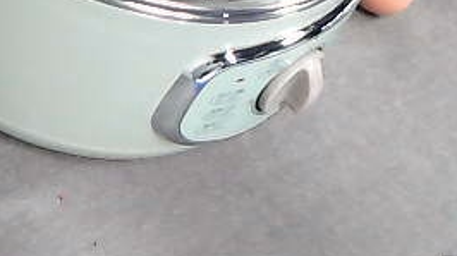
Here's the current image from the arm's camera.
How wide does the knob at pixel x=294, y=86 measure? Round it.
about 0.03 m
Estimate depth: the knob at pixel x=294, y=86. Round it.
about 0.36 m
